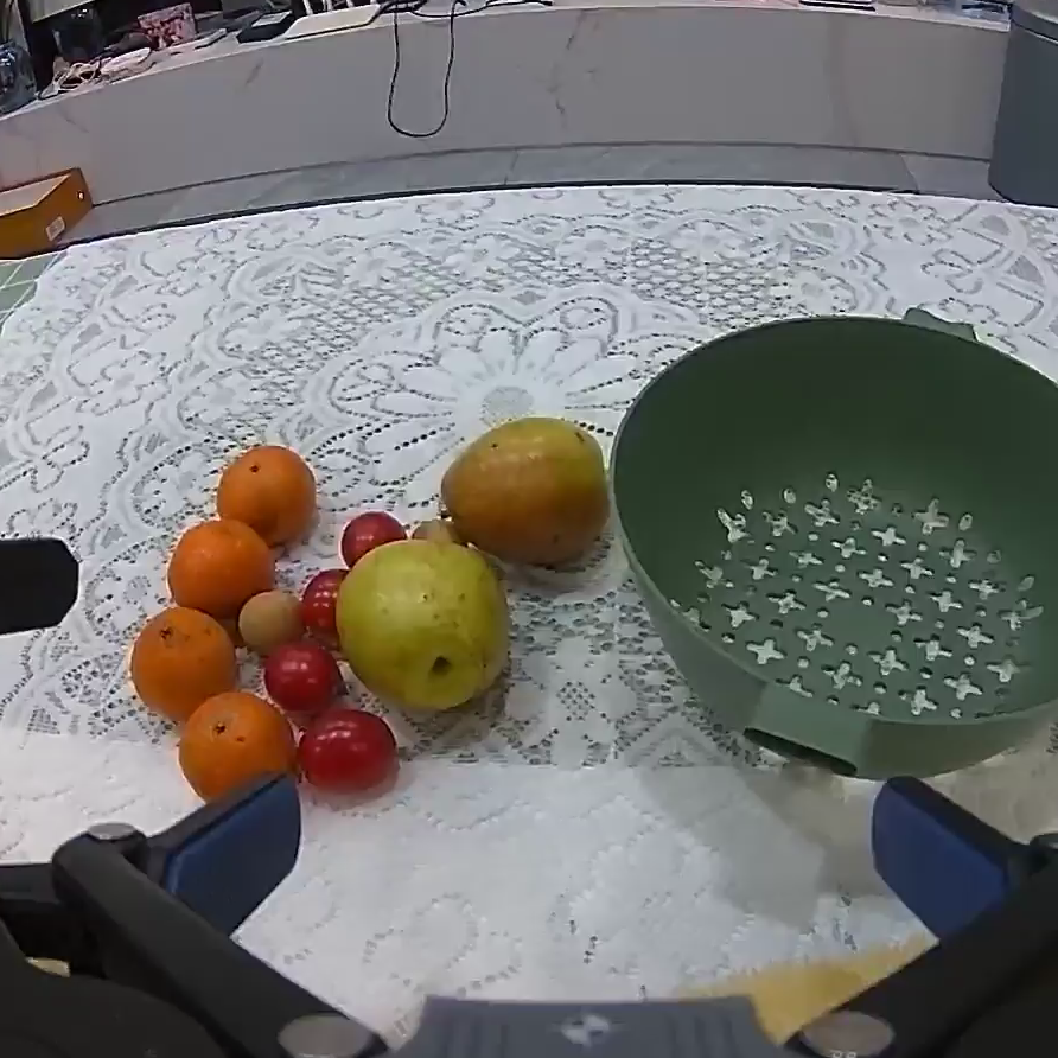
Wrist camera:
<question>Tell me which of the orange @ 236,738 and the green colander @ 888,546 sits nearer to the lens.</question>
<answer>orange</answer>
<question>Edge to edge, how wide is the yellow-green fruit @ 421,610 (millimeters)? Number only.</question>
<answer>62</answer>
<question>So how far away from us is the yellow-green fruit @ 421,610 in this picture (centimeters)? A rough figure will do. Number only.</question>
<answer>30</answer>
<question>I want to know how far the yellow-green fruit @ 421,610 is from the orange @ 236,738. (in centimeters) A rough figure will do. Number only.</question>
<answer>8</answer>
